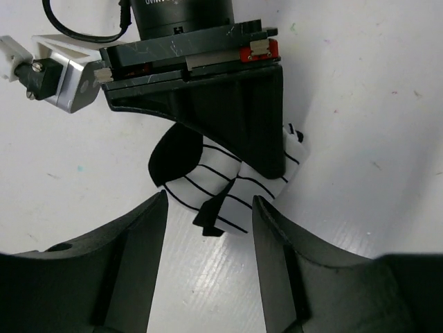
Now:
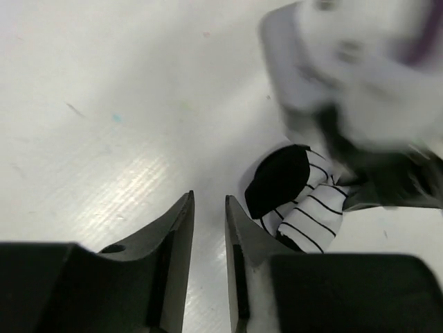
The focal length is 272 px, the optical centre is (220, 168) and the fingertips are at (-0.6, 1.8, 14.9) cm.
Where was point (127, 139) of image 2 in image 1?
[92, 182]
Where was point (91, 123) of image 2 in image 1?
[63, 181]
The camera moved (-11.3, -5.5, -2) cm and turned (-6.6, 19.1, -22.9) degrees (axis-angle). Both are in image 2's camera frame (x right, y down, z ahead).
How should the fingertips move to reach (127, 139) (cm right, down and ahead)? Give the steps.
Match in image 1: (92, 182)
Lens distortion: small
With the camera's turn undone = (92, 182) rotated by (6.6, -19.1, 22.9) degrees = (-32, 64)
Parallax in x = -32 - 127 = -159 px
Pixels from centre = -32 - 220 = -252 px
Depth = (focal length × move right - pixels from centre × move ahead) / parallax = (272 × (-11.3) - (-252) × (-2)) / (-159) = (-3073.6 - 504) / (-159) = -3577.6 / (-159) = 22.5 cm
Right of the camera = (x - centre x) × depth / focal length = (127 - 220) × 22.5 / 272 = -7.7 cm
Down from the camera = (y - centre y) × depth / focal length = (139 - 168) × 22.5 / 272 = -2.4 cm
Offset = (right, down, depth) - fingertips = (-7.7, -2.4, 22.5) - (-0.6, 1.8, 14.9) = (-7.1, -4.2, 7.6) cm
Would the fingertips close on that exact spot? no
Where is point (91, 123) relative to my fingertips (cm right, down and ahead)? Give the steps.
Match in image 1: (63, 181)
Lens distortion: small
With the camera's turn undone = (63, 181) rotated by (6.6, -19.1, 22.9) degrees = (-78, 44)
Parallax in x = -78 - 91 = -169 px
Pixels from centre = -78 - 220 = -298 px
Depth = (focal length × move right - pixels from centre × move ahead) / parallax = (272 × (-11.3) - (-298) × (-2)) / (-169) = (-3073.6 - 596) / (-169) = -3669.6 / (-169) = 21.7 cm
Right of the camera = (x - centre x) × depth / focal length = (91 - 220) × 21.7 / 272 = -10.3 cm
Down from the camera = (y - centre y) × depth / focal length = (123 - 168) × 21.7 / 272 = -3.6 cm
Offset = (right, down, depth) - fingertips = (-10.3, -3.6, 21.7) - (-0.6, 1.8, 14.9) = (-9.7, -5.4, 6.8) cm
Would the fingertips close on that exact spot? no
